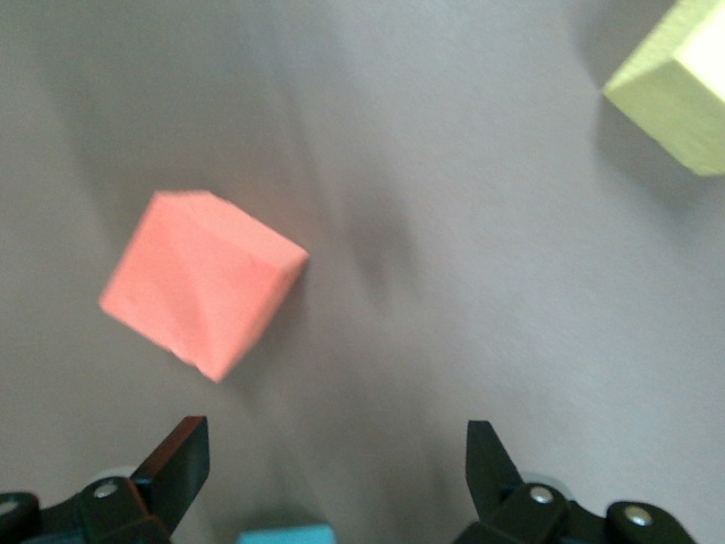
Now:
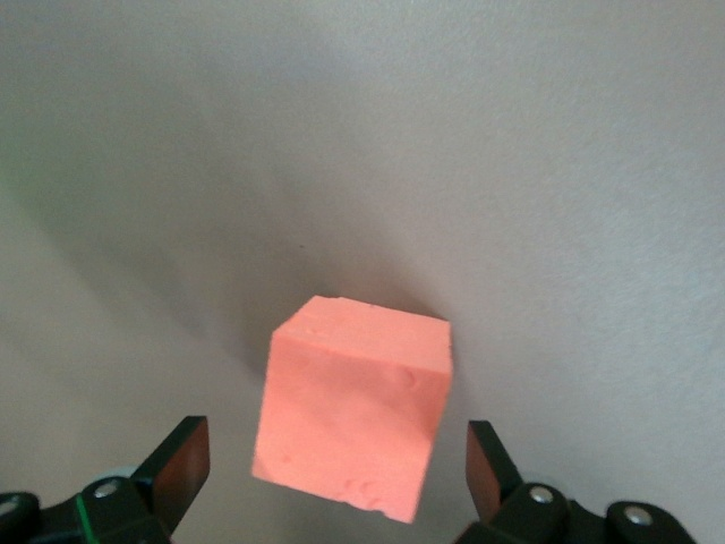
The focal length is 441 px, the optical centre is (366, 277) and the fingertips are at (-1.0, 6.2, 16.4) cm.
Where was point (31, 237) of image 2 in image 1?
out of view
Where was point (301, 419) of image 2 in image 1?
[155, 272]
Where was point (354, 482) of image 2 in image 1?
[182, 335]
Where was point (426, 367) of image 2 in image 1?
[266, 259]
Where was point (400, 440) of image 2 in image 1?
[230, 311]
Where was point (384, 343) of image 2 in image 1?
[243, 239]
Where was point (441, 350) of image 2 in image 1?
[285, 258]
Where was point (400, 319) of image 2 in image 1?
[267, 232]
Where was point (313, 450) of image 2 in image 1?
[157, 300]
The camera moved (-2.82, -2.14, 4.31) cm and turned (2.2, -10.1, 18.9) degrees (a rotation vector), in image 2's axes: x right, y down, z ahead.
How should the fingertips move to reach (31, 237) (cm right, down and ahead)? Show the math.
Same point in image 1: out of view, so can't triangulate
Estimated depth ≈ 22.9 cm
Right of the camera ≈ -17.6 cm
Down from the camera ≈ -2.1 cm
From the fingertips = (right, down, depth) - fingertips = (-17.6, -2.1, 22.9) - (-1.0, 6.2, 16.4) = (-16.6, -8.3, 6.5) cm
Would closing now pinch that exact spot? no
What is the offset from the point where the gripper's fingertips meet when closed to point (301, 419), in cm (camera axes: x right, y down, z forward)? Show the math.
Same point in image 1: (155, 272)
Lens distortion: small
Corrected for the turn = (155, 272) rotated by (-2.2, 10.1, -18.9) degrees = (254, 341)
Disparity in y = 341 - 419 = -78 px
Pixels from centre = 341 - 277 = 64 px
Depth = (focal length · move down - pixels from centre · move ahead) / disparity = (441 · (-2.14) - 64 · 4.31) / (-78) = (-943.74 - 275.84) / (-78) = -1219.58 / (-78) = 15.6 cm
Right of the camera = (x - centre x) · depth / focal length = (301 - 366) · 15.6 / 441 = -2.3 cm
Down from the camera = (y - centre y) · depth / focal length = (419 - 277) · 15.6 / 441 = 5.0 cm
From the fingertips = (right, down, depth) - fingertips = (-2.3, 5.0, 15.6) - (-1.0, 6.2, 16.4) = (-1.3, -1.2, -0.8) cm
Would closing now pinch that exact spot? maybe
